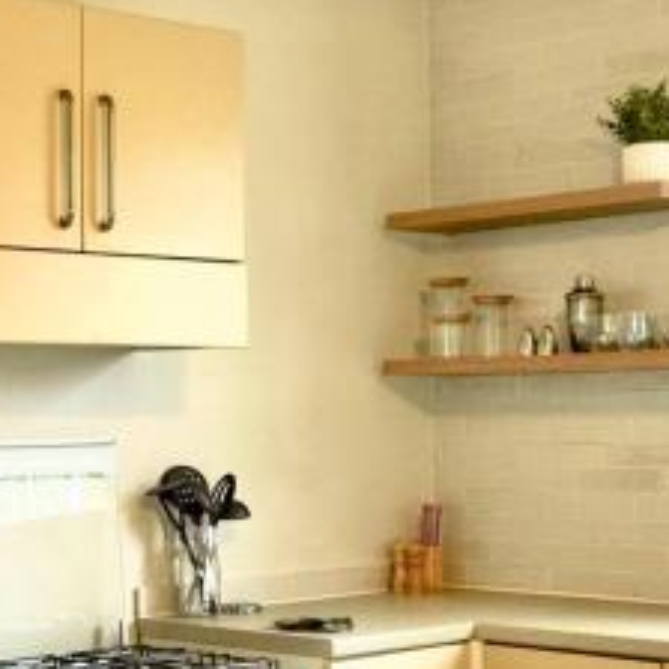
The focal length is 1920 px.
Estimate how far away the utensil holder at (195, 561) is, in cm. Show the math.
Edges: (185, 517), (196, 615)
True size: about 24.2 cm
Size in the image = sqrt((196 - 185)^2 + (615 - 517)^2) = 99 px
Depth = focal length * true size / size in the image = 1920 * 24.2 / 99 = 469.3 cm
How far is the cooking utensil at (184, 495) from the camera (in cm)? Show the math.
Edges: (149, 492), (210, 492)
True size: about 14.9 cm
Size in the image = 210 - 149 = 61 px
Depth = focal length * true size / size in the image = 1920 * 14.9 / 61 = 469.0 cm
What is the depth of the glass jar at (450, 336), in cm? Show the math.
Edges: (448, 315), (448, 359)
True size: about 11.7 cm
Size in the image = 359 - 315 = 44 px
Depth = focal length * true size / size in the image = 1920 * 11.7 / 44 = 510.5 cm
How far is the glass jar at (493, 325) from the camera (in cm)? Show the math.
Edges: (493, 293), (491, 357)
True size: about 17.1 cm
Size in the image = sqrt((493 - 491)^2 + (357 - 293)^2) = 64 px
Depth = focal length * true size / size in the image = 1920 * 17.1 / 64 = 513.0 cm
